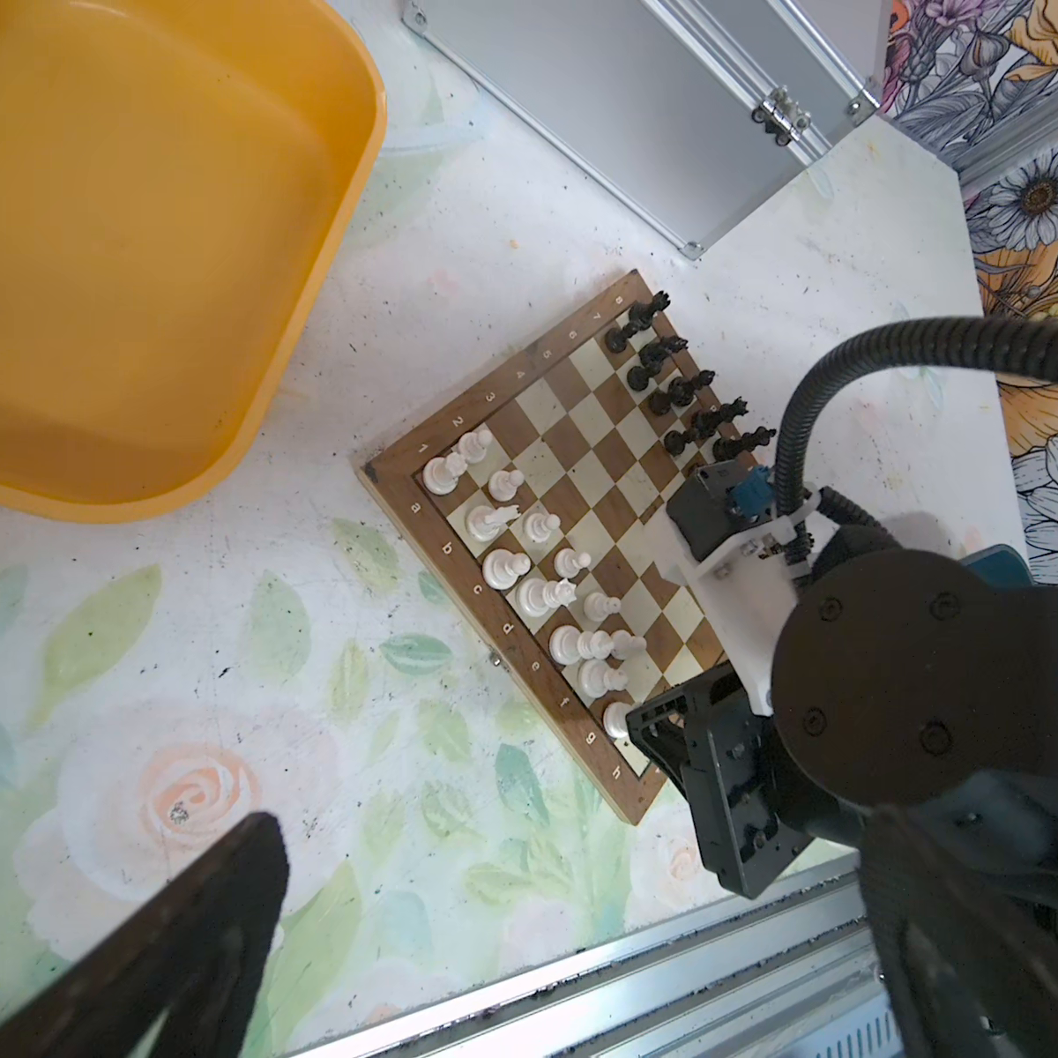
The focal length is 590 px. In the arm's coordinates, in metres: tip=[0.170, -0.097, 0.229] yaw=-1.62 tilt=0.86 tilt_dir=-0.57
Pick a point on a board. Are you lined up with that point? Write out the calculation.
Board: at (577, 431)
Spot straight below the gripper: (333, 735)
Gap right in the image ≈ 0.122 m
Gap up in the image ≈ 0.160 m
Image right, in the arm's axes = (cos(yaw), sin(yaw)) = (cos(-1.62), sin(-1.62)) = (-0.049, -0.999)
Image up, in the arm's axes = (-sin(yaw), cos(yaw)) = (0.999, -0.049)
Move = gap right * image right + gap up * image up = 0.122 * (-0.049, -0.999) + 0.160 * (0.999, -0.049) = (0.154, -0.130) m
Goal = tip + move = (0.170, -0.097) + (0.154, -0.130) = (0.324, -0.227) m
Length of the move = sqrt(0.154^2 + (-0.130)^2) = 0.202 m
Lined up (within 0.02 m)? 0.202 >= 0.02, so no
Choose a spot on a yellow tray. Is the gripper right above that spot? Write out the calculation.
Yellow tray: at (55, 192)
Spot straight below the gripper: (333, 735)
Gap right in the image ≈ -0.137 m
Gap up in the image ≈ 0.216 m
Image right, in the arm's axes = (cos(yaw), sin(yaw)) = (cos(-1.62), sin(-1.62)) = (-0.049, -0.999)
Image up, in the arm's axes = (-sin(yaw), cos(yaw)) = (0.999, -0.049)
Move = gap right * image right + gap up * image up = -0.137 * (-0.049, -0.999) + 0.216 * (0.999, -0.049) = (0.222, 0.126) m
Goal = tip + move = (0.170, -0.097) + (0.222, 0.126) = (0.392, 0.029) m
Length of the move = sqrt(0.222^2 + 0.126^2) = 0.255 m
Lined up (within 0.02 m)? 0.255 >= 0.02, so no
